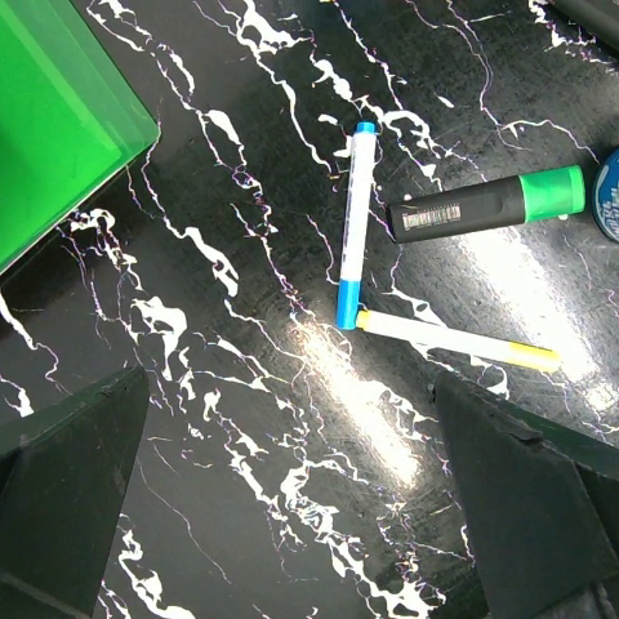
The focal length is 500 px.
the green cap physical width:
3cm
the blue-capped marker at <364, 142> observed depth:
29cm
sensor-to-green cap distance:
28cm
